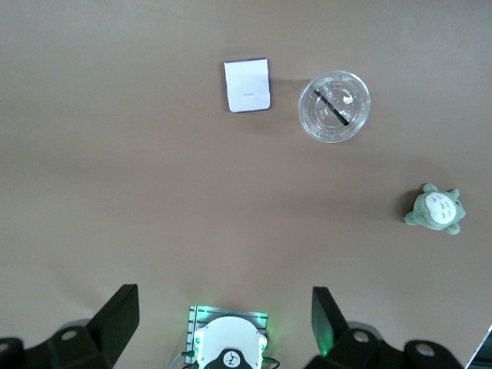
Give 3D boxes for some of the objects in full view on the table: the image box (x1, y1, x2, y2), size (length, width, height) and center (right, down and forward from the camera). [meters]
- green plush toy: [404, 184, 466, 234]; [0.108, 0.085, 0.070]; [0.393, 0.054, 0.594] m

